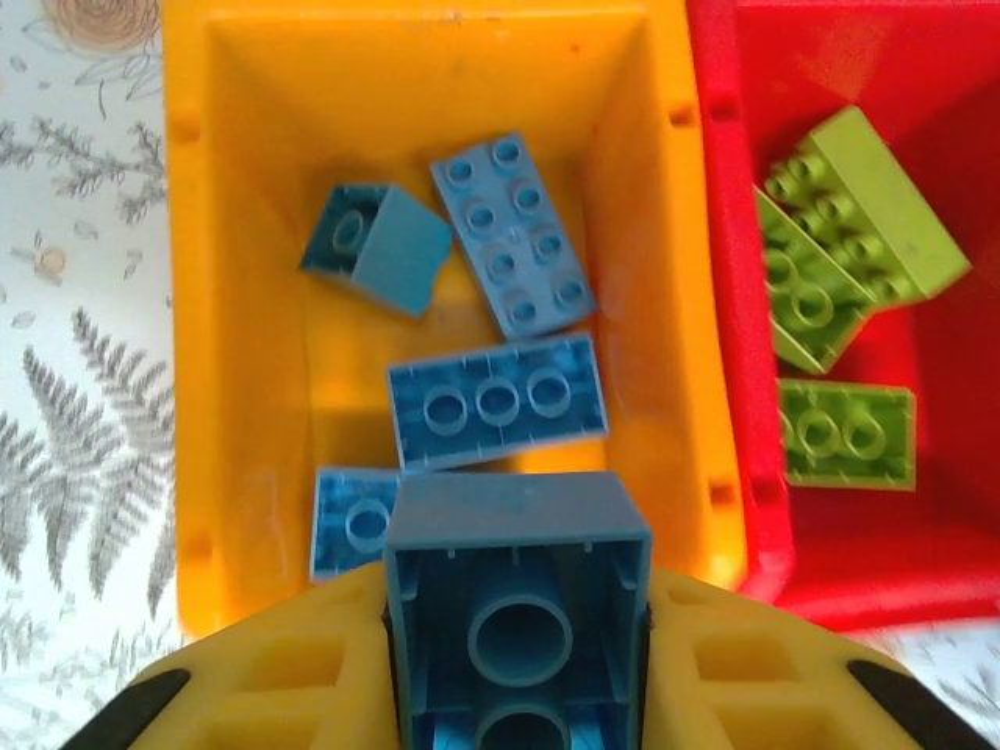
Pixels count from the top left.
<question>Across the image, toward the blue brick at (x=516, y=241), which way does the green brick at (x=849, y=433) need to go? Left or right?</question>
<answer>Left.</answer>
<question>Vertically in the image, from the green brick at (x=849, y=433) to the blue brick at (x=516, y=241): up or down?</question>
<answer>Up.</answer>
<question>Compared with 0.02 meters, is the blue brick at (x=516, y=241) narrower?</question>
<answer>No.</answer>
